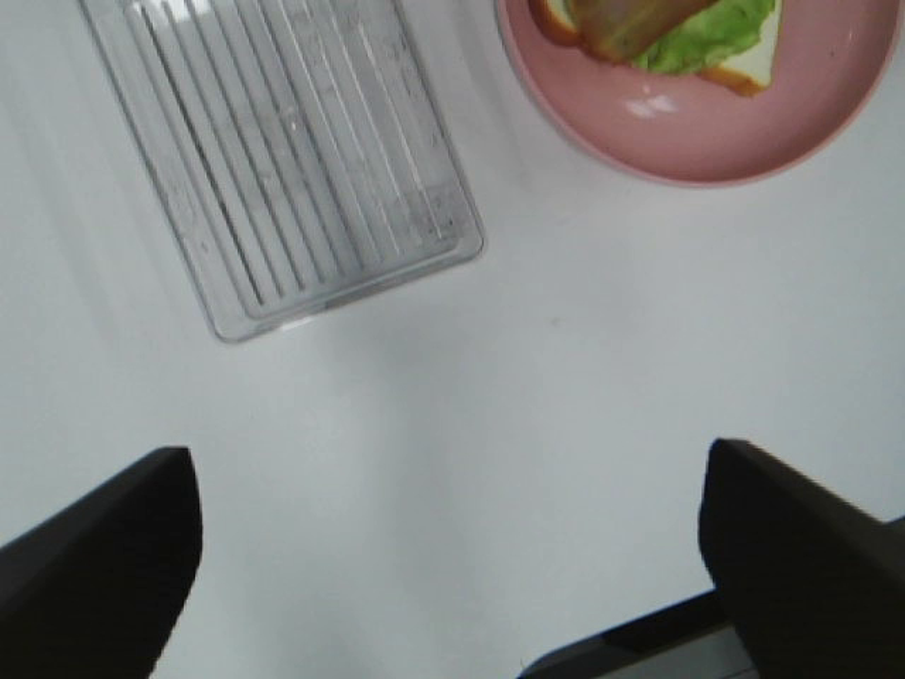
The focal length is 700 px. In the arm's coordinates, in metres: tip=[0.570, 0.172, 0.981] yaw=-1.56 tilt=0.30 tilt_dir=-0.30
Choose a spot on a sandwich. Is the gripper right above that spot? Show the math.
Sandwich: pixel (721, 41)
Spot straight below the gripper: (395, 331)
Offset right in the image ≈ 0.158 m
Offset up in the image ≈ 0.147 m
Image right, in the arm's axes = (cos(yaw), sin(yaw)) = (cos(-1.56), sin(-1.56)) = (0.011, -1.000)
Image up, in the arm's axes = (-sin(yaw), cos(yaw)) = (1.000, 0.011)
Move = offset right × image right + offset up × image up = 0.158 × (0.011, -1.000) + 0.147 × (1.000, 0.011) = (0.149, -0.156) m
Target = tip + move = (0.570, 0.172) + (0.149, -0.156) = (0.719, 0.016) m
Length of the move = √(0.149² + (-0.156)²) = 0.216 m
Lined up (within 0.02 m)? 0.216 ≥ 0.02, so no
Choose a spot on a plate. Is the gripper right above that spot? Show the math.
Plate: pixel (683, 130)
Spot straight below the gripper: (395, 331)
Offset right in the image ≈ 0.151 m
Offset up in the image ≈ 0.108 m
Image right, in the arm's axes = (cos(yaw), sin(yaw)) = (cos(-1.56), sin(-1.56)) = (0.011, -1.000)
Image up, in the arm's axes = (-sin(yaw), cos(yaw)) = (1.000, 0.011)
Move = offset right × image right + offset up × image up = 0.151 × (0.011, -1.000) + 0.108 × (1.000, 0.011) = (0.110, -0.150) m
Target = tip + move = (0.570, 0.172) + (0.110, -0.150) = (0.680, 0.022) m
Length of the move = √(0.110² + (-0.150)²) = 0.186 m
Lined up (within 0.02 m)? 0.186 ≥ 0.02, so no
